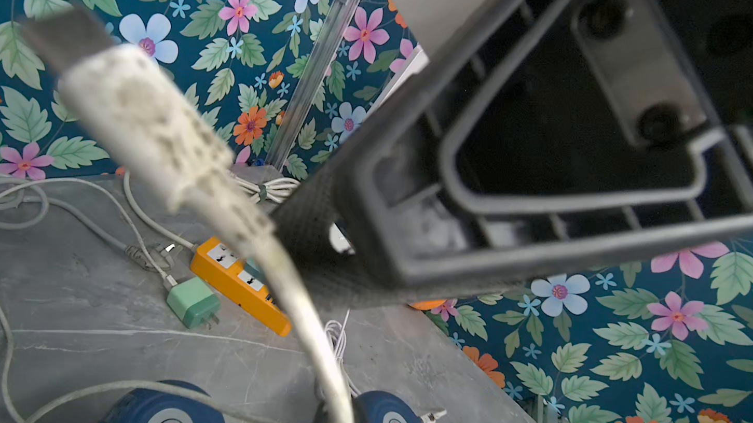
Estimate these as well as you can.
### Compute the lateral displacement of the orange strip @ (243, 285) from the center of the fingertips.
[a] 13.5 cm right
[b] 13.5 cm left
b

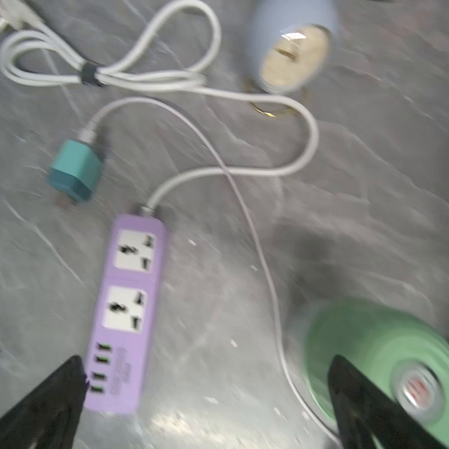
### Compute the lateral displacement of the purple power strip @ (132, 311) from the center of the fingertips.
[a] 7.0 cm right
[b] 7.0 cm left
b

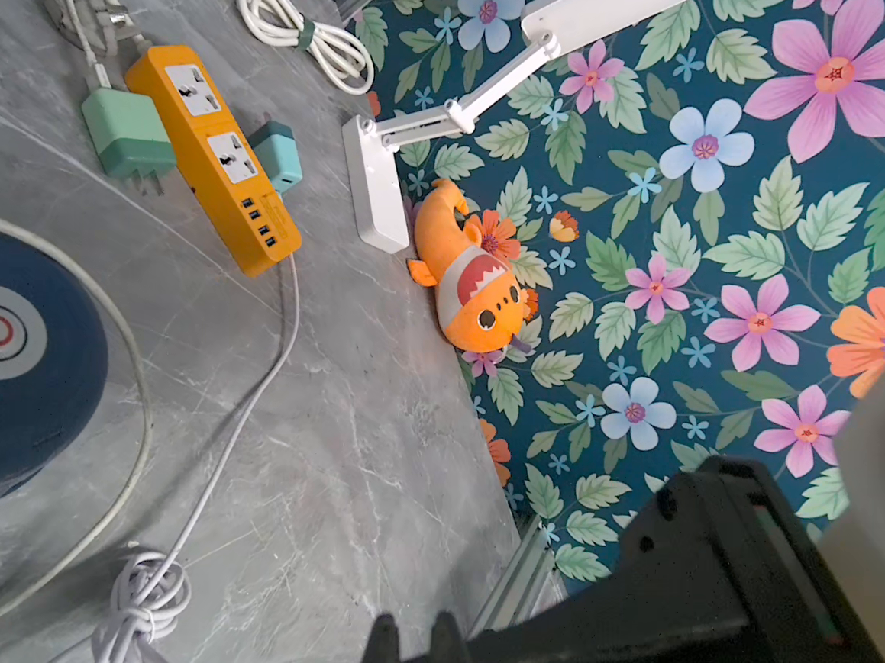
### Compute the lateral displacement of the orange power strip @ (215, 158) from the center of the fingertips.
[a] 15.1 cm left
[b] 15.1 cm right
a

